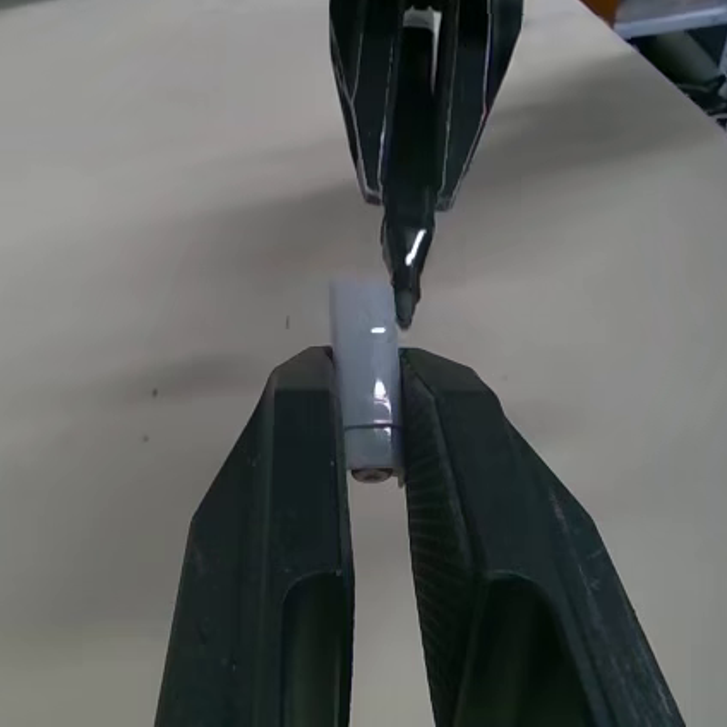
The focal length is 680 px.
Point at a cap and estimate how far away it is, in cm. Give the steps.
Location: (362, 362)
Endpoints: (359, 278), (378, 481)
Size in pixels = sqrt((378 - 359)**2 + (481 - 278)**2) = 204 px
Physical size ~ 2.8 cm
Distance = focal length * physical size / size in pixels = 680 * 2.8 / 204 = 9.3 cm
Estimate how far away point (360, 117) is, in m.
0.115
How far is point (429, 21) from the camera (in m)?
0.131
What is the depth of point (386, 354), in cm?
9.2
